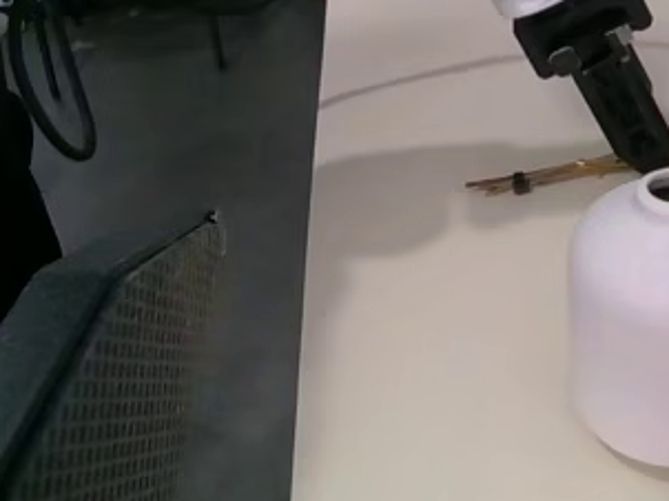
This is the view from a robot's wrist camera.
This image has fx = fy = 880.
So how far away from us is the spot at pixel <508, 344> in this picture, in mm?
about 366 millimeters
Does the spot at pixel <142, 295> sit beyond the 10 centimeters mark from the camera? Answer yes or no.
no
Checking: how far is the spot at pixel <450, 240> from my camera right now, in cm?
about 42 centimeters
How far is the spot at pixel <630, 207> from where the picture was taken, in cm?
about 28 centimeters
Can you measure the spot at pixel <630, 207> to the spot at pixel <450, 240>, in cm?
about 15 centimeters
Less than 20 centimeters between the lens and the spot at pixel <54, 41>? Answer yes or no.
no
